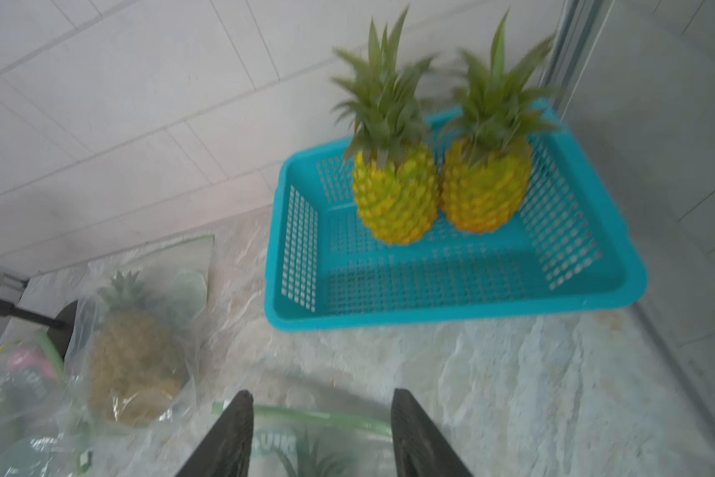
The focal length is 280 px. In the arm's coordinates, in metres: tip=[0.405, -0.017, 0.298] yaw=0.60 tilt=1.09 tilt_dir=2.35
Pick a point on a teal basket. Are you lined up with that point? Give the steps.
Teal basket: at (560, 260)
Going straight down, the gripper lands at: (403, 435)
Error right in the picture ≈ 0.202 m
Error up in the picture ≈ 0.155 m
Picture right, in the arm's axes = (cos(yaw), sin(yaw)) = (cos(0.60), sin(0.60)) = (0.825, 0.565)
Picture up, in the arm's axes = (-sin(yaw), cos(yaw)) = (-0.565, 0.825)
Move = error right * picture right + error up * picture up = 0.202 * (0.825, 0.565) + 0.155 * (-0.565, 0.825) = (0.079, 0.242) m
Target = tip + move = (0.405, -0.017) + (0.079, 0.242) = (0.484, 0.225) m
Length of the move = sqrt(0.079^2 + 0.242^2) = 0.255 m
Lined up (within 0.02 m)? 0.255 >= 0.02, so no
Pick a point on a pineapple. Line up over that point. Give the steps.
Pineapple: at (396, 182)
Going straight down, the gripper lands at: (403, 435)
Error right in the picture ≈ 0.039 m, after correcting for the viewing angle (in raw pixels, the point is left of the landing spot)
Error up in the picture ≈ 0.217 m
Picture right, in the arm's axes = (cos(yaw), sin(yaw)) = (cos(0.60), sin(0.60)) = (0.825, 0.565)
Picture up, in the arm's axes = (-sin(yaw), cos(yaw)) = (-0.565, 0.825)
Move = error right * picture right + error up * picture up = 0.039 * (0.825, 0.565) + 0.217 * (-0.565, 0.825) = (-0.090, 0.201) m
Target = tip + move = (0.405, -0.017) + (-0.090, 0.201) = (0.315, 0.184) m
Length of the move = sqrt((-0.090)^2 + 0.201^2) = 0.220 m
Lined up before the move (within 0.02 m)? 0.220 >= 0.02, so no
